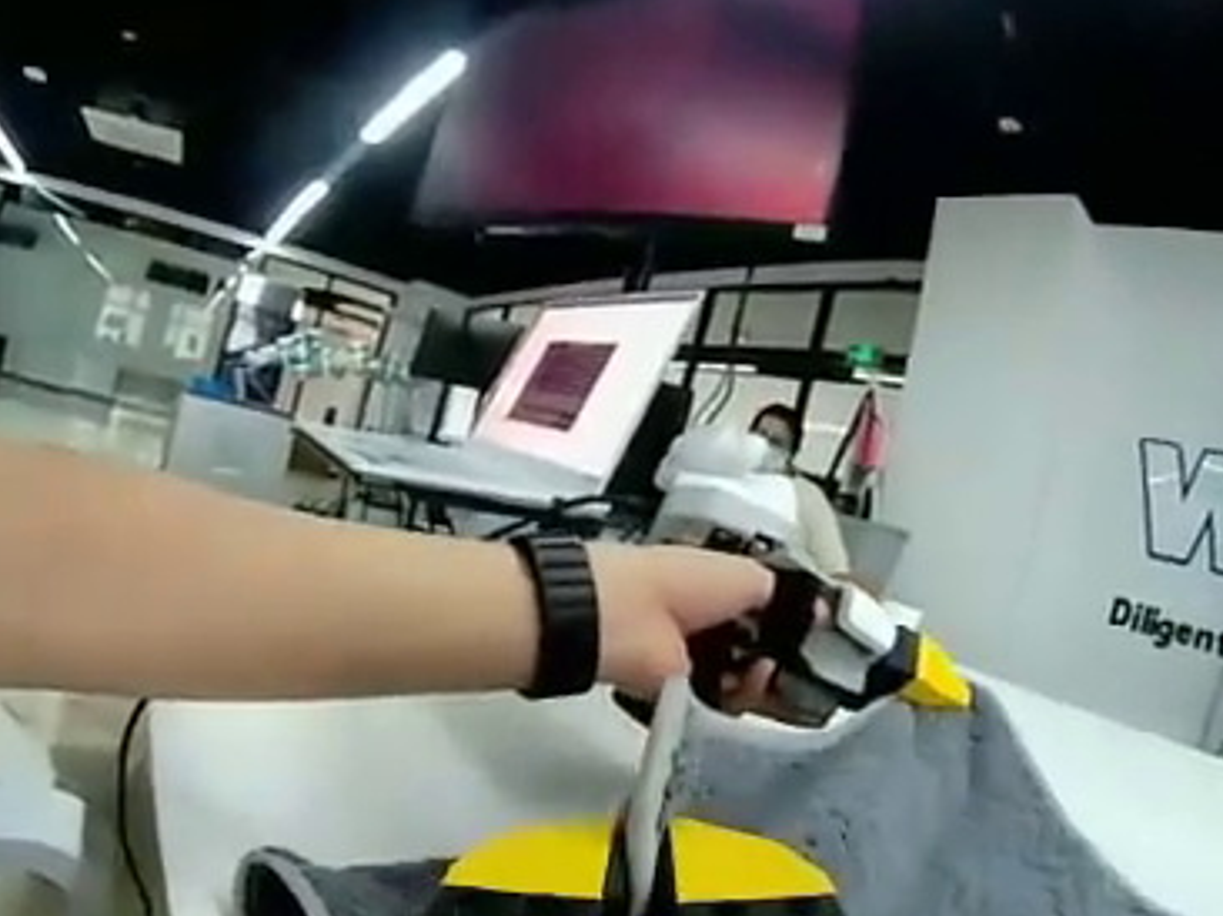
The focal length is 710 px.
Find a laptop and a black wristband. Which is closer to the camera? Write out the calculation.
Laptop: pixel (563, 412), depth ~ 79.1 cm
Black wristband: pixel (569, 630), depth ~ 24.5 cm
Compare the depths: 24.5 < 79.1
Closer: black wristband
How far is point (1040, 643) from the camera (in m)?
2.360
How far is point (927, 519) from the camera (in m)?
2.707
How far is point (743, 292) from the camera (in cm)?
444.9
